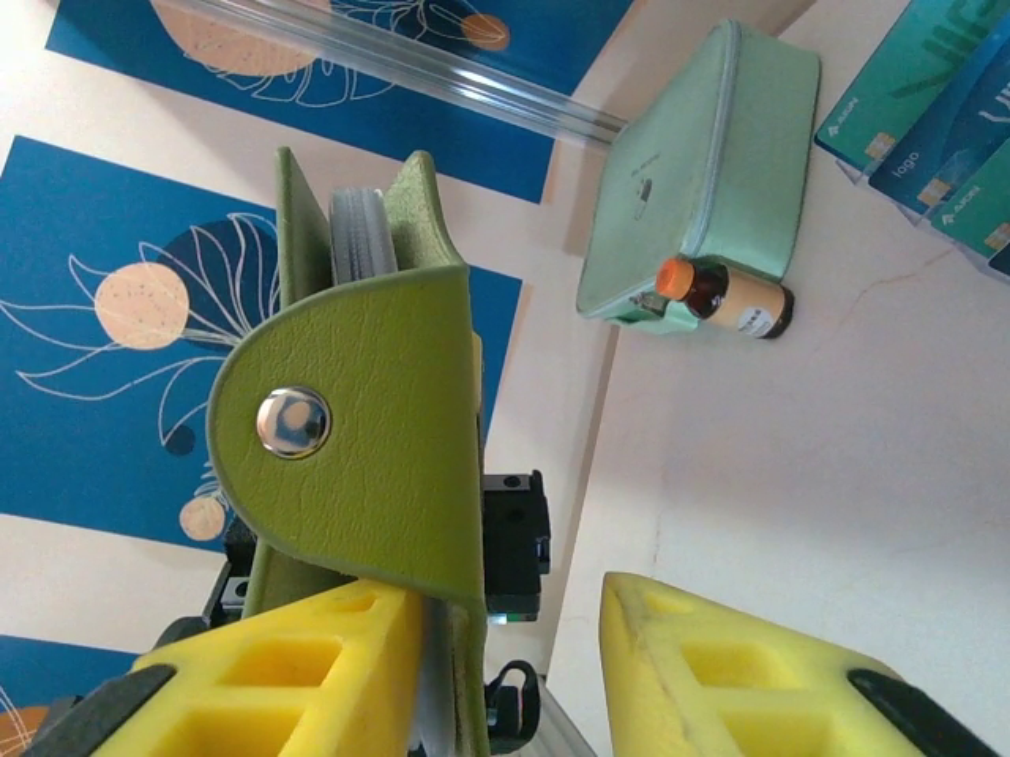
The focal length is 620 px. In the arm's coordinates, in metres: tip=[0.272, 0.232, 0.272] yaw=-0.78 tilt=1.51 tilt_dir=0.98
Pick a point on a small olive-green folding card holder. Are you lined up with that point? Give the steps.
Small olive-green folding card holder: at (371, 426)
Spot straight below the gripper: (510, 600)
Error right in the picture ≈ 0.021 m (measured parallel to the ground, though from here the point appears left of the landing spot)
Error up in the picture ≈ 0.007 m
Picture right, in the arm's axes = (cos(yaw), sin(yaw)) = (cos(-0.78), sin(-0.78)) = (0.711, -0.703)
Picture up, in the arm's axes = (-sin(yaw), cos(yaw)) = (0.703, 0.711)
Move = error right × picture right + error up × picture up = 0.021 × (0.711, -0.703) + 0.007 × (0.703, 0.711) = (0.020, -0.010) m
Target = tip + move = (0.272, 0.232) + (0.020, -0.010) = (0.292, 0.222) m
Distance to move = √(0.020² + (-0.010)²) = 0.022 m
Lined up (within 0.02 m)? 0.022 ≥ 0.02, so no
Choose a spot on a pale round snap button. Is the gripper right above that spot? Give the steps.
Pale round snap button: at (292, 423)
Spot straight below the gripper: (510, 600)
Error right in the picture ≈ 0.019 m (measured parallel to the ground, though from here the point appears left of the landing spot)
Error up in the picture ≈ 0.006 m
Picture right, in the arm's axes = (cos(yaw), sin(yaw)) = (cos(-0.78), sin(-0.78)) = (0.711, -0.703)
Picture up, in the arm's axes = (-sin(yaw), cos(yaw)) = (0.703, 0.711)
Move = error right × picture right + error up × picture up = 0.019 × (0.711, -0.703) + 0.006 × (0.703, 0.711) = (0.018, -0.009) m
Target = tip + move = (0.272, 0.232) + (0.018, -0.009) = (0.290, 0.223) m
Distance to move = √(0.018² + (-0.009)²) = 0.02012 m
Lined up (within 0.02 m)? 0.02012 ≥ 0.02, so no
